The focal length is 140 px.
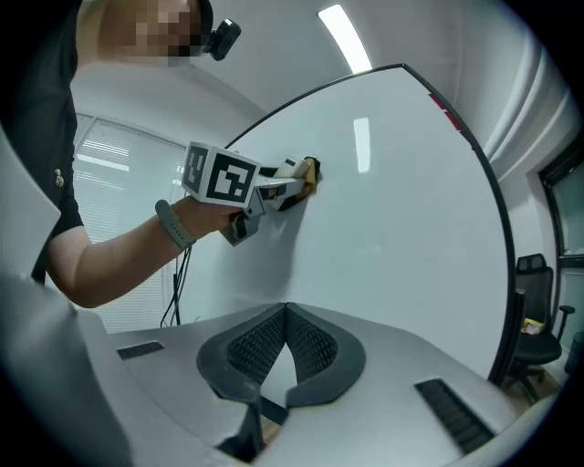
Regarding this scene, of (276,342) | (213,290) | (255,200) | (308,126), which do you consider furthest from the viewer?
(213,290)

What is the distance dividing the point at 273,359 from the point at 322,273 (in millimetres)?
166

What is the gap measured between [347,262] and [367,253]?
1.37 inches

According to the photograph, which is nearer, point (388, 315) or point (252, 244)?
point (388, 315)

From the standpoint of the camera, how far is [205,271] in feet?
1.512

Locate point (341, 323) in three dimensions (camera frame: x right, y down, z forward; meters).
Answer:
(0.029, 0.054, 0.070)

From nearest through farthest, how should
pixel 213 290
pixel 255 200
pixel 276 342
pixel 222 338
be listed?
pixel 222 338 < pixel 276 342 < pixel 255 200 < pixel 213 290

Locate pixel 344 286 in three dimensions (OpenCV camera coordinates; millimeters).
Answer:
(84, 88, 204)

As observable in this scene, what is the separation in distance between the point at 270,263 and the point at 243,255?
9.9cm

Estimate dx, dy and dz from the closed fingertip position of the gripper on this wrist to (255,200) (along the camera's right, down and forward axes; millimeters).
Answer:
(-47, -100, 93)

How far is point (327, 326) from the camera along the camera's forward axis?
0.066 metres

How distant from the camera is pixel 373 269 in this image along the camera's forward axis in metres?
0.186

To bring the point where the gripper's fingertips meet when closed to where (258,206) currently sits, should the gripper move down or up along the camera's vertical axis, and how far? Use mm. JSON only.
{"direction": "up", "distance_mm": 92}

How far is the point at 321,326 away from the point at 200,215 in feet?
0.649

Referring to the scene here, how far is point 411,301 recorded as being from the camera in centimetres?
14.6

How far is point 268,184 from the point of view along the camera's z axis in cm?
20.6

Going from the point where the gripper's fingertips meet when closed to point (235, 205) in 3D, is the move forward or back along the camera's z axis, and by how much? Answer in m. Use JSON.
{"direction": "forward", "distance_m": 0.068}

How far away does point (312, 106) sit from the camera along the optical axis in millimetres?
309

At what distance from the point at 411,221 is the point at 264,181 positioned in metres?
0.234

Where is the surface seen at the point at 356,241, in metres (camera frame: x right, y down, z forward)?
(0.103, 0.015, 0.207)

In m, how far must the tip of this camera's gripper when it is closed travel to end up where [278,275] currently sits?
0.175

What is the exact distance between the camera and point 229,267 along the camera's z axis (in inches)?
14.78

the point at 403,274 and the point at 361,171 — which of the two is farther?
the point at 361,171

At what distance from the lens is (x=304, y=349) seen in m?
0.073

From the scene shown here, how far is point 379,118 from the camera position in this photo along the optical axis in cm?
20.7

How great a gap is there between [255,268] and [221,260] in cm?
16.6

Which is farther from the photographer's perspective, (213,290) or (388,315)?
(213,290)
